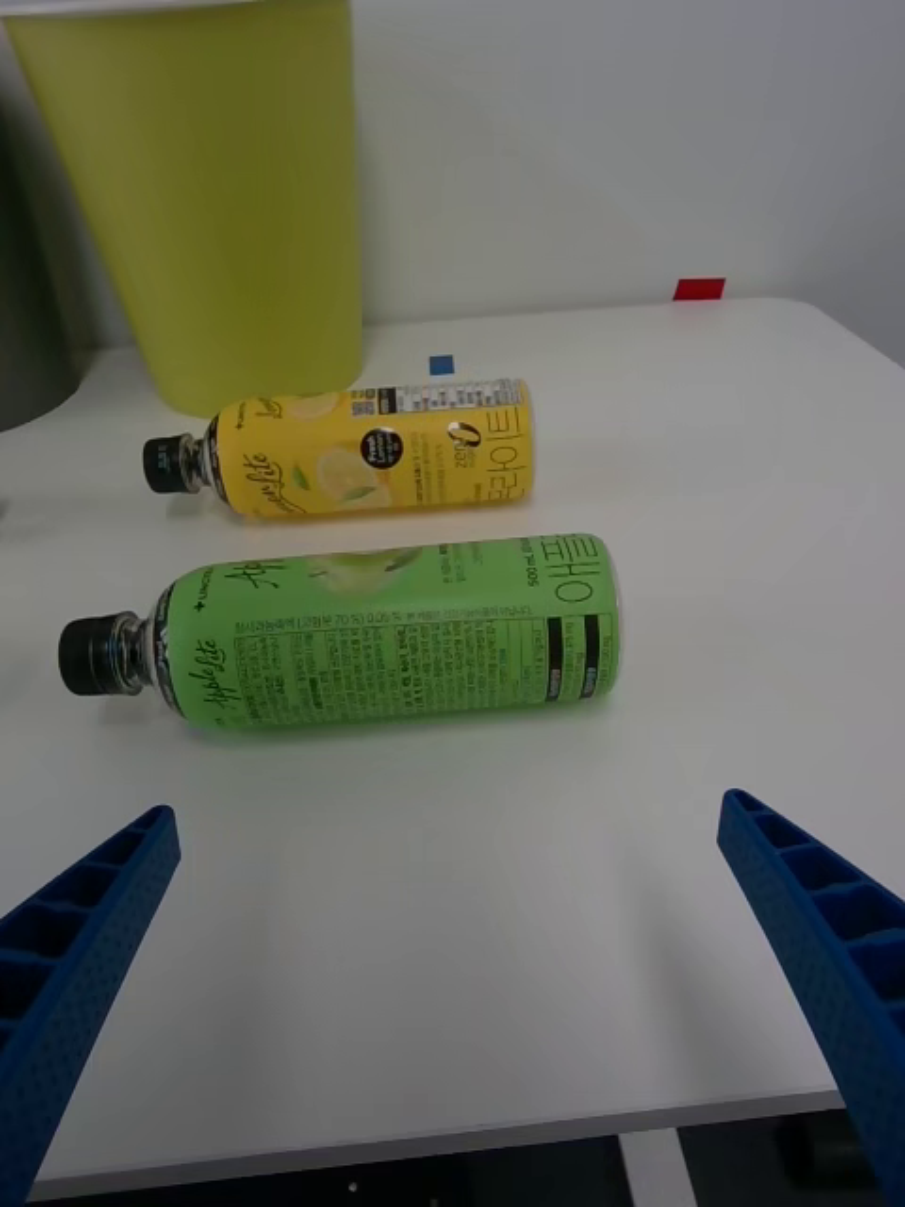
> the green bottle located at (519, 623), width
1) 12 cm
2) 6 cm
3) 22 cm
2) 6 cm
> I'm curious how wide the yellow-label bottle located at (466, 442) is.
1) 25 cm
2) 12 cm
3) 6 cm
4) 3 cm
3) 6 cm
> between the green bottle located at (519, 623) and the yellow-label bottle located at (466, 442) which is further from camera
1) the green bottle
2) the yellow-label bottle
2) the yellow-label bottle
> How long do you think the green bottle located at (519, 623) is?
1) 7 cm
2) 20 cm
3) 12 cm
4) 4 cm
2) 20 cm
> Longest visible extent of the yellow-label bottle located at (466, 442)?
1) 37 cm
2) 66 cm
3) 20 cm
3) 20 cm
